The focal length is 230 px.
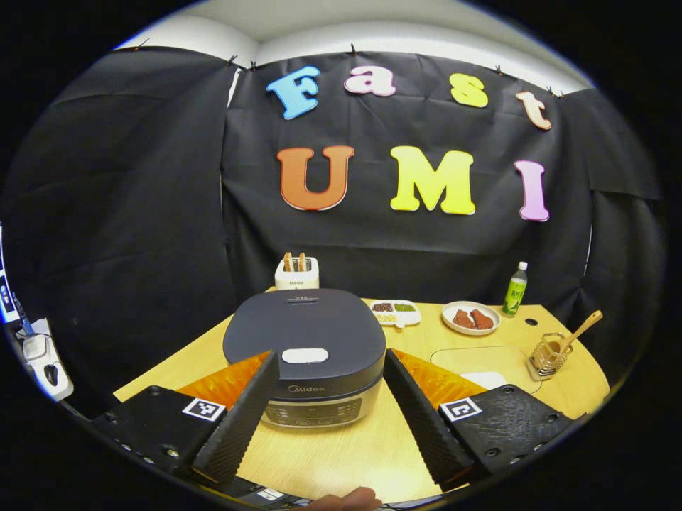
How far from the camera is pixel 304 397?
7.77 inches

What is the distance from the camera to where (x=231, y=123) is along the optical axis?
0.86 m

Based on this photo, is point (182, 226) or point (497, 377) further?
point (182, 226)

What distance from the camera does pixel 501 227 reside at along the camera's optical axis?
0.77 metres

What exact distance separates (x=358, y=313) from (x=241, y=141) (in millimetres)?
1041

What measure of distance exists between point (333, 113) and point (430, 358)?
3.610 ft

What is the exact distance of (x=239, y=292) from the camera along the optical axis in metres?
1.07

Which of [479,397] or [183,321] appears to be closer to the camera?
[479,397]

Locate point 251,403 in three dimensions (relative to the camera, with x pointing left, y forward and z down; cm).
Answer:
(4.5, 8.3, 8.4)

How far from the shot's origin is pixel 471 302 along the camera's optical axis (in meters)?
0.69

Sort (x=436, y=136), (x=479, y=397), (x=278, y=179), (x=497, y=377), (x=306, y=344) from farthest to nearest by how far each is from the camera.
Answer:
(x=278, y=179)
(x=436, y=136)
(x=497, y=377)
(x=306, y=344)
(x=479, y=397)

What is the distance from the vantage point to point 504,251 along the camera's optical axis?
0.78m

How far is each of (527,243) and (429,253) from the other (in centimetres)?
47.7

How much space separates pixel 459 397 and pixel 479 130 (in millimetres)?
1118

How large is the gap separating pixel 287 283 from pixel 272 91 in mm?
1112

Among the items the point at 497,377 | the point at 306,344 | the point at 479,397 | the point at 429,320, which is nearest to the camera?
the point at 479,397

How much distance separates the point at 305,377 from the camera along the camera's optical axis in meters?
0.19

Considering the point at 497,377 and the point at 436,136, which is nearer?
the point at 497,377

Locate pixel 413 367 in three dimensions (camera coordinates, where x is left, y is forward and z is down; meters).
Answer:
(-0.042, 0.112, 0.074)

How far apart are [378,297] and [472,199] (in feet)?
2.05

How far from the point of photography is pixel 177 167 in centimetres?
70.1

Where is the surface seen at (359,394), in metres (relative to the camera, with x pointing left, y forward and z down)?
(-0.022, 0.217, 0.183)

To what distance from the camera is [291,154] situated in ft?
2.98
